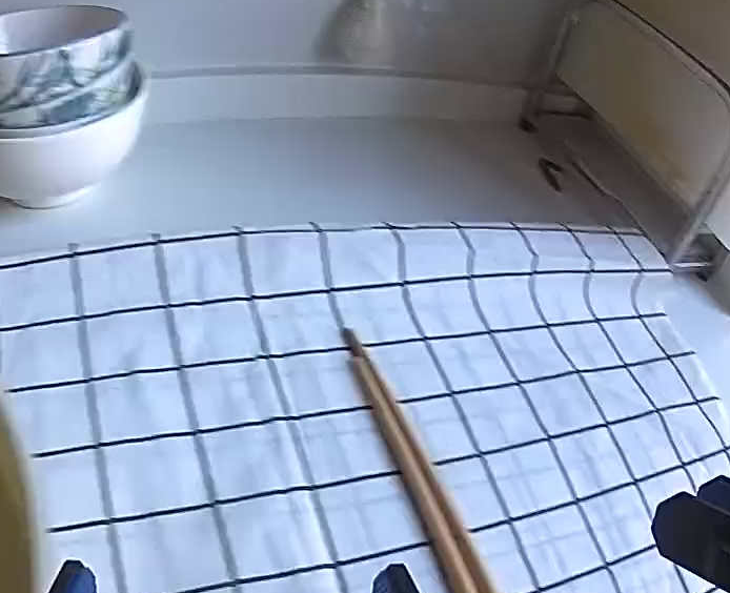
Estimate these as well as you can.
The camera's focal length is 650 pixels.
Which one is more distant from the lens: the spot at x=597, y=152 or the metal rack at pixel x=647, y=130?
spot at x=597, y=152
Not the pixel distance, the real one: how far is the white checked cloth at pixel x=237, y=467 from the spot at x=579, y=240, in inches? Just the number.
11.5
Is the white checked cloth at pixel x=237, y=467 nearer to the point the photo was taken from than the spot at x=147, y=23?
yes
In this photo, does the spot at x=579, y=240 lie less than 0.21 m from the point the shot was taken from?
no
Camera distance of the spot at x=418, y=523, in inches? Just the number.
11.4
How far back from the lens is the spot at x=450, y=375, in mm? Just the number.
360
